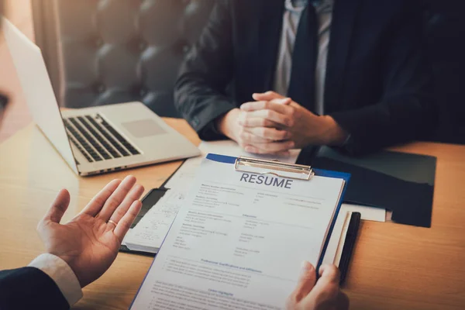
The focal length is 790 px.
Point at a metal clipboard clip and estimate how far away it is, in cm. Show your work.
Position in the image: (273, 168)
Opposite edges: (235, 163), (314, 173)
Apparent span = √((314 − 235)² + (173 − 163)²) = 80 px
Actual span ≈ 12.6 cm
Depth = focal length × actual span ÷ apparent span = 790 × 12.6 ÷ 80 = 124.4 cm
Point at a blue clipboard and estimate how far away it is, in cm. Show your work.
Position in the image: (298, 170)
Opposite edges: (210, 153), (340, 206)
Apparent span = √((340 − 210)² + (206 − 153)²) = 140 px
Actual span ≈ 21.9 cm
Depth = focal length × actual span ÷ apparent span = 790 × 21.9 ÷ 140 = 123.6 cm
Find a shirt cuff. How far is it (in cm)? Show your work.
Position in the image: (60, 276)
Opposite edges: (40, 255), (80, 297)
Apparent span = √((80 − 40)² + (297 − 255)²) = 58 px
Actual span ≈ 8.7 cm
Depth = focal length × actual span ÷ apparent span = 790 × 8.7 ÷ 58 = 118.5 cm
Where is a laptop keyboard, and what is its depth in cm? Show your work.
Position in the image: (98, 139)
Opposite edges: (63, 122), (139, 153)
Apparent span = √((139 − 63)² + (153 − 122)²) = 82 px
Actual span ≈ 18.0 cm
Depth = focal length × actual span ÷ apparent span = 790 × 18.0 ÷ 82 = 173.4 cm
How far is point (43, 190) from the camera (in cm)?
151.6
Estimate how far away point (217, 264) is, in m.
1.163
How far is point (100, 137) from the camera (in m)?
1.726
